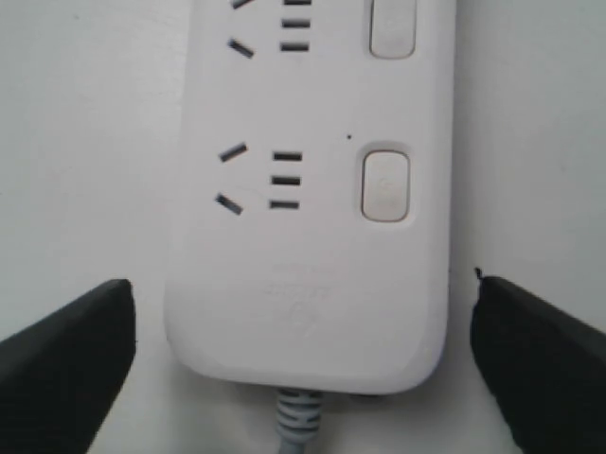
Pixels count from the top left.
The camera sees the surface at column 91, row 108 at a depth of 15.3cm.
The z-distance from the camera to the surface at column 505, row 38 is 14.3cm.
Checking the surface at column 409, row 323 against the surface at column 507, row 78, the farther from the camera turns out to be the surface at column 507, row 78.
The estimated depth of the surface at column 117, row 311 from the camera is 10.9cm.
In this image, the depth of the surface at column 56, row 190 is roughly 15.1cm.
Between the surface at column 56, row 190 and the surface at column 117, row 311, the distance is 6.2cm.
